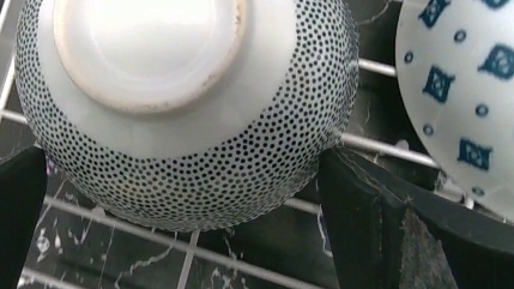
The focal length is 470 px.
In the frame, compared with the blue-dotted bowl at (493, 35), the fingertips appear lower.
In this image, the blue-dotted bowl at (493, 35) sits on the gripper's right.
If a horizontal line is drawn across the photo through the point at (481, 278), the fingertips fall above it.
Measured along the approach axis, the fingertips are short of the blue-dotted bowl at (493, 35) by 0.2 inches.
